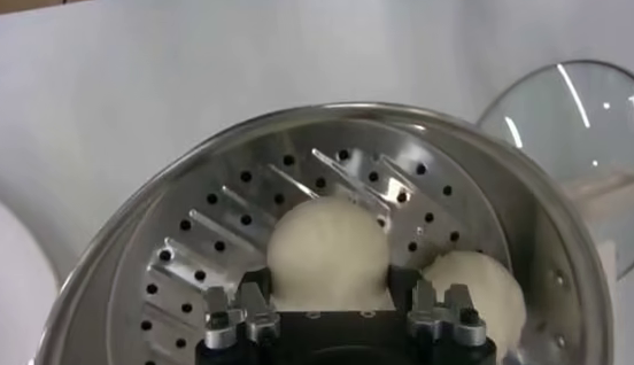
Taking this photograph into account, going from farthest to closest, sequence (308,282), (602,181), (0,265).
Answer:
(602,181)
(0,265)
(308,282)

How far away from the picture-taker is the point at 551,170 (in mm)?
437

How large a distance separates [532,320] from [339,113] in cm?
20.8

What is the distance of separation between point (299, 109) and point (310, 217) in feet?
0.27

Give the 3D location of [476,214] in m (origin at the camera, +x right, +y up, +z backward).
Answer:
(0.112, -0.022, -0.266)

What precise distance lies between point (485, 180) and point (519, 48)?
0.24 metres

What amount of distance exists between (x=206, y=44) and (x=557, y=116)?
39.0 cm

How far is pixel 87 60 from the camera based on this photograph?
33.9 cm

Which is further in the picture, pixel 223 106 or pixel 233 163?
pixel 223 106

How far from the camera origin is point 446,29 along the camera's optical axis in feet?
1.30

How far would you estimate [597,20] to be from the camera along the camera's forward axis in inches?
16.85

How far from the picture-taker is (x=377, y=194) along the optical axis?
0.25 m

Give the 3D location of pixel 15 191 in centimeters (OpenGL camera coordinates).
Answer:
(-27.8, -0.8, -34.3)

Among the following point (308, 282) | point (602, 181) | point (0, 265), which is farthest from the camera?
point (602, 181)

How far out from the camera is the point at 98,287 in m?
0.21

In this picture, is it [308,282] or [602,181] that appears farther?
[602,181]

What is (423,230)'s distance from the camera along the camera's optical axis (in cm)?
26.1

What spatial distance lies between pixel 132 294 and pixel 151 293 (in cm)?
1.1

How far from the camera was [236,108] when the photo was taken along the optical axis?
369 mm

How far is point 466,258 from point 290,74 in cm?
23.6

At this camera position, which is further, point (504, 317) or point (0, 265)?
point (0, 265)

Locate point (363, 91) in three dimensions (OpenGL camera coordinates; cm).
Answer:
(4.7, 9.3, -38.9)

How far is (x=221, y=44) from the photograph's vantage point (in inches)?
14.10
